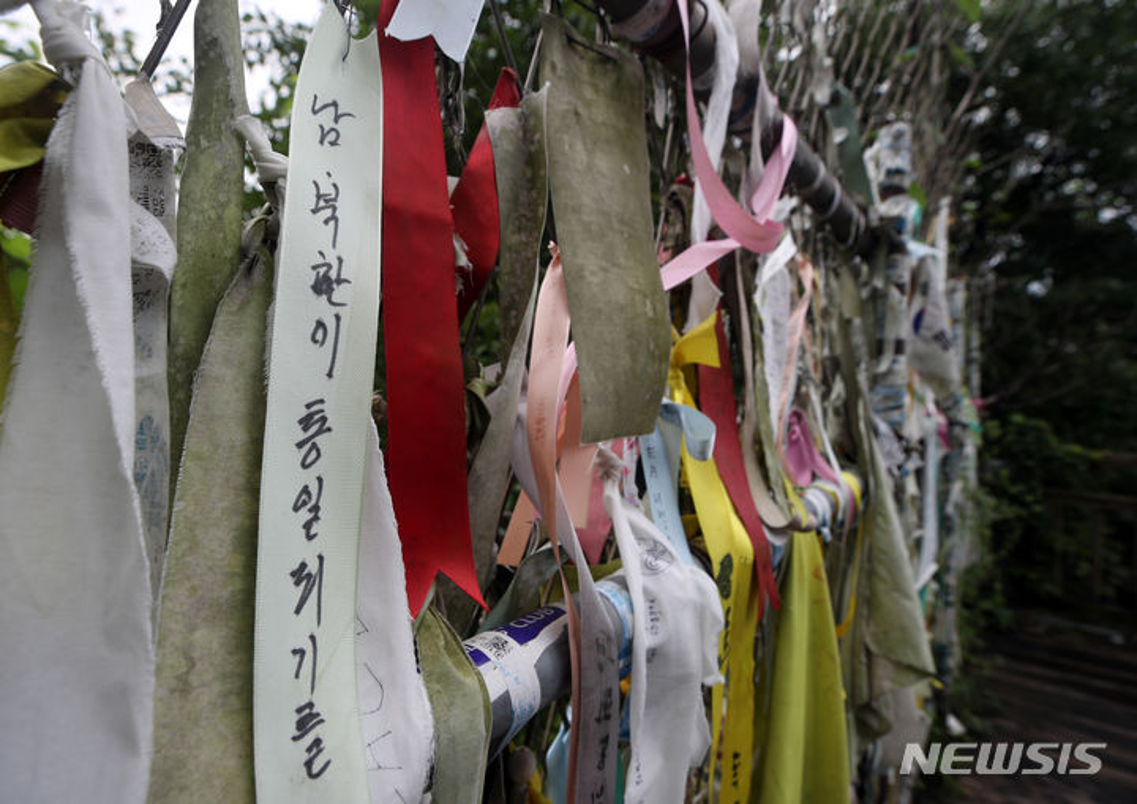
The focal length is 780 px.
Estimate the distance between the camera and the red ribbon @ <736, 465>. Somewhere near 571 millimeters.
